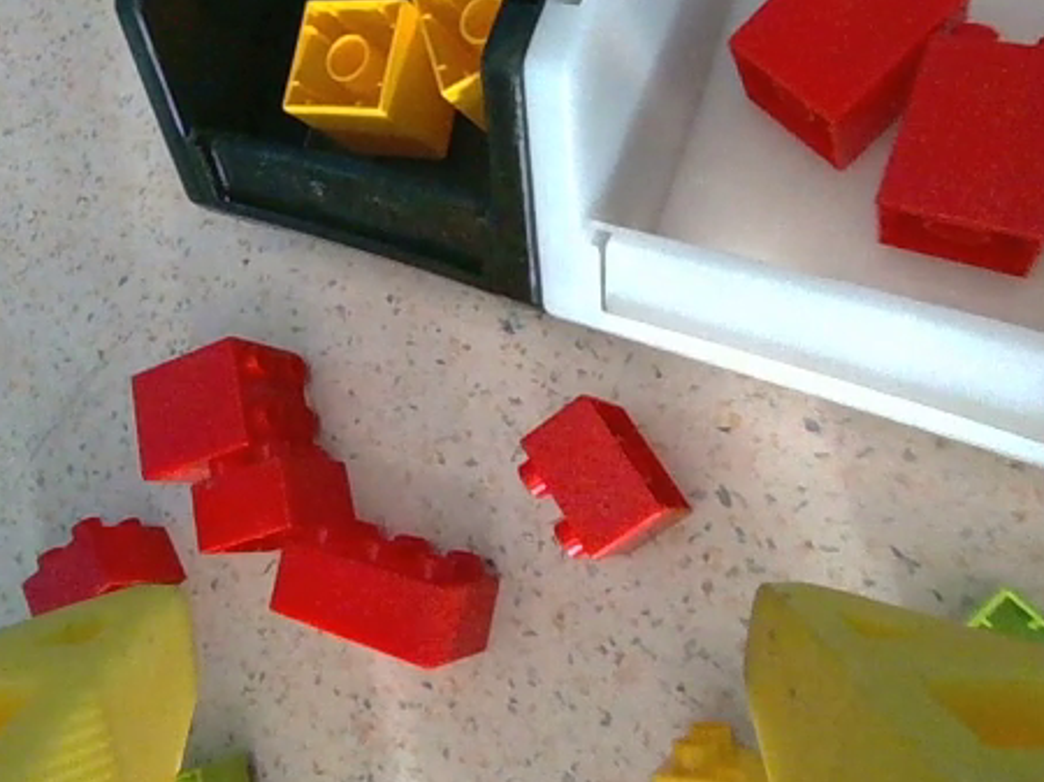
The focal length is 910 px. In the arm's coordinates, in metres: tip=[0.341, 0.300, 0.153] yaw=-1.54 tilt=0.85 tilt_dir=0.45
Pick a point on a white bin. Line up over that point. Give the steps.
White bin: at (824, 321)
Where the gripper would land: (719, 592)
Gap right in the picture ≈ 0.034 m
Gap up in the picture ≈ 0.052 m
Picture right, in the arm's axes = (cos(yaw), sin(yaw)) = (cos(-1.54), sin(-1.54)) = (0.031, -1.000)
Picture up, in the arm's axes = (-sin(yaw), cos(yaw)) = (1.000, 0.031)
Move = gap right · picture right + gap up · picture up = 0.034 · (0.031, -1.000) + 0.052 · (1.000, 0.031) = (0.053, -0.032) m
New position = tip + move = (0.341, 0.300) + (0.053, -0.032) = (0.394, 0.268) m
Length of the move = √(0.053² + (-0.032)²) = 0.062 m
Already lined up (within 0.02 m)? 0.062 ≥ 0.02, so no
